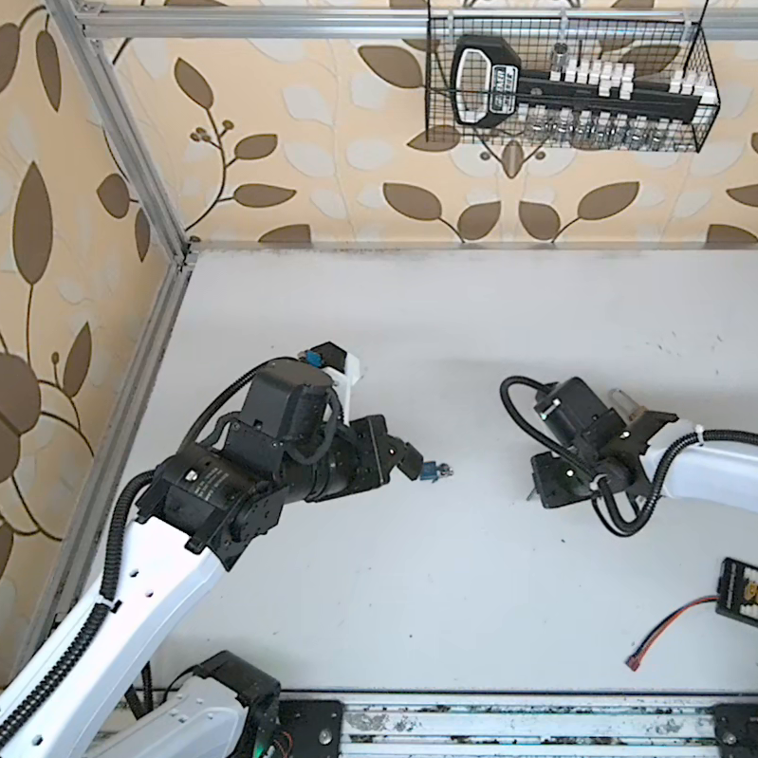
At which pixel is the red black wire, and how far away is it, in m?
(656, 632), 0.823 m
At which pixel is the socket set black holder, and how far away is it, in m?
(594, 93), 0.840 m
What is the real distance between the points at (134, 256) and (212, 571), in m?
0.820
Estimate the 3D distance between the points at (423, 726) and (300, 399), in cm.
44.4
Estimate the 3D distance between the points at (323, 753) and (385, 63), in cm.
86.1
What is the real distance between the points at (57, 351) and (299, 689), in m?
0.540
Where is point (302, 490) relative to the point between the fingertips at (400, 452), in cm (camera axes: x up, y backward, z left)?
-0.3, 15.3, 6.9
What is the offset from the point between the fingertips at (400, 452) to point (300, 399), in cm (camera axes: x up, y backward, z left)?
7.8, 18.7, 6.3
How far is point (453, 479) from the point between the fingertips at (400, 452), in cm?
22.7
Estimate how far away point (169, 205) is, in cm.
120.6
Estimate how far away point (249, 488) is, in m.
0.506
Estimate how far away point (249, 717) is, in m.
0.641
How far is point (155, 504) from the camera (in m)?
0.496
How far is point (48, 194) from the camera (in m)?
0.911
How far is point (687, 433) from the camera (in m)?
0.641
